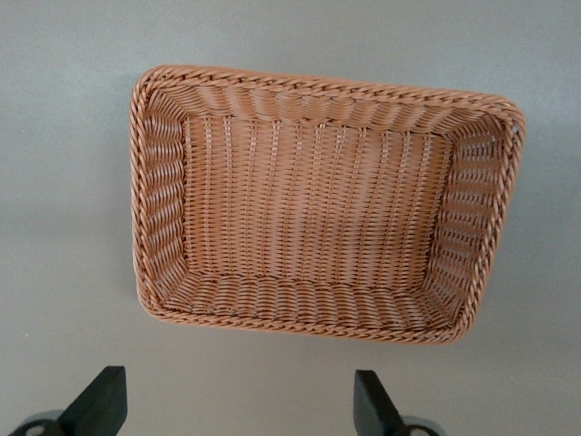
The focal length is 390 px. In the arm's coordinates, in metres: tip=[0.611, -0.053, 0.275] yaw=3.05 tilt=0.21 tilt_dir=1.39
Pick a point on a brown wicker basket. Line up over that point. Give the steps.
Brown wicker basket: pixel (314, 205)
Where the gripper would land: (259, 228)
Error right in the image ≈ 0.059 m
Error up in the image ≈ 0.025 m
Image right, in the arm's axes = (cos(yaw), sin(yaw)) = (cos(3.05), sin(3.05)) = (-0.996, 0.091)
Image up, in the arm's axes = (-sin(yaw), cos(yaw)) = (-0.091, -0.996)
Move = error right × image right + error up × image up = 0.059 × (-0.996, 0.091) + 0.025 × (-0.091, -0.996) = (-0.061, -0.020) m
New position = tip + move = (0.611, -0.053) + (-0.061, -0.020) = (0.550, -0.073) m
Distance to move = √((-0.061)² + (-0.020)²) = 0.064 m
Lined up already (within 0.02 m)? 0.064 ≥ 0.02, so no
